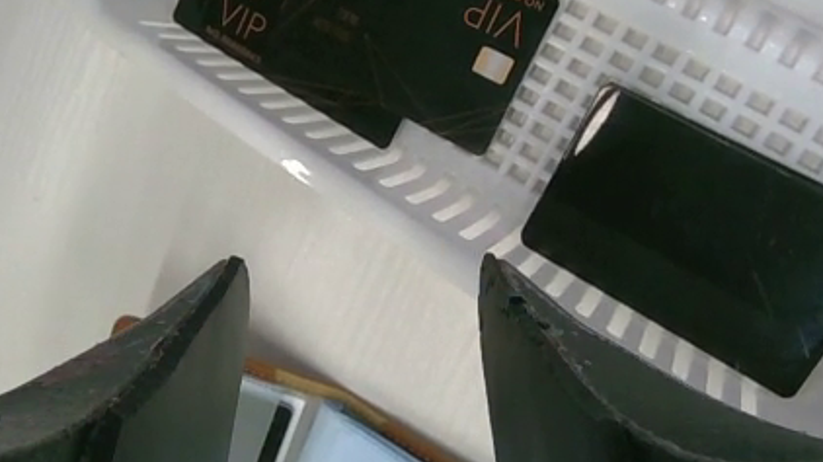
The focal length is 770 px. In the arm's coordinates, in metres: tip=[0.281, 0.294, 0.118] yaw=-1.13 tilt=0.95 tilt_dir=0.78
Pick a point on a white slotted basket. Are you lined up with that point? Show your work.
White slotted basket: at (761, 53)
Spot straight below the gripper: (501, 237)
Gap right in the image ~ 0.074 m
Gap up in the image ~ 0.054 m
Image right, in the arm's axes = (cos(yaw), sin(yaw)) = (cos(-1.13), sin(-1.13)) = (0.427, -0.904)
Image up, in the arm's axes = (-sin(yaw), cos(yaw)) = (0.904, 0.427)
Move = gap right * image right + gap up * image up = 0.074 * (0.427, -0.904) + 0.054 * (0.904, 0.427) = (0.080, -0.044) m
New position = tip + move = (0.281, 0.294) + (0.080, -0.044) = (0.361, 0.250) m
Length of the move = sqrt(0.080**2 + (-0.044)**2) = 0.091 m
Lined up (within 0.02 m)? 0.091 >= 0.02, so no
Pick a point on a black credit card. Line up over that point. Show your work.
Black credit card: at (379, 24)
Spot straight below the gripper: (501, 237)
Gap right in the image ~ -0.040 m
Gap up in the image ~ 0.068 m
Image right, in the arm's axes = (cos(yaw), sin(yaw)) = (cos(-1.13), sin(-1.13)) = (0.427, -0.904)
Image up, in the arm's axes = (-sin(yaw), cos(yaw)) = (0.904, 0.427)
Move = gap right * image right + gap up * image up = -0.040 * (0.427, -0.904) + 0.068 * (0.904, 0.427) = (0.044, 0.065) m
New position = tip + move = (0.281, 0.294) + (0.044, 0.065) = (0.325, 0.359) m
Length of the move = sqrt(0.044**2 + 0.065**2) = 0.078 m
Lined up before the move (within 0.02 m)? 0.078 >= 0.02, so no
